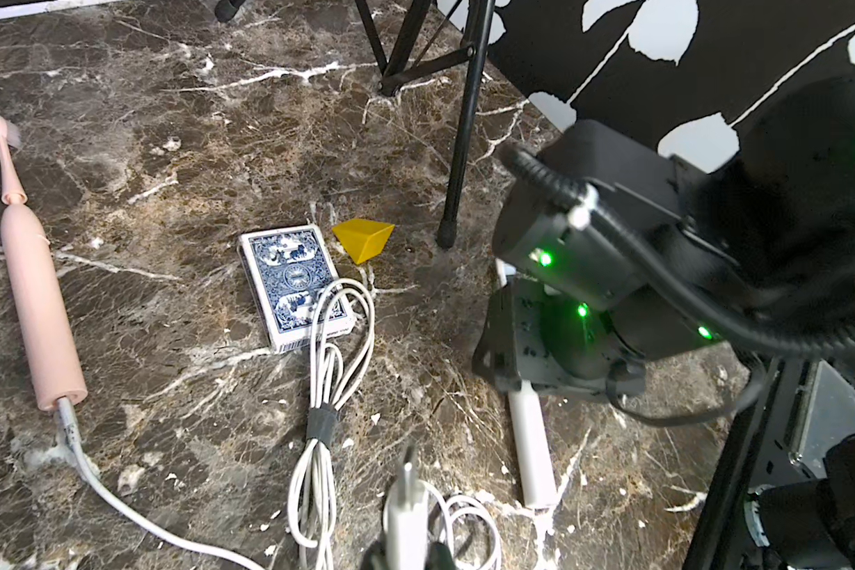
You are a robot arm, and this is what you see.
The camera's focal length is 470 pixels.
### Teleop here, how wide is the card deck at <297, 285> so I can set the jaws?
A: 19 millimetres
B: 43 millimetres
C: 28 millimetres
D: 64 millimetres
D

### Range to the yellow wedge at <363, 239>?
A: 255 millimetres
B: 396 millimetres
B

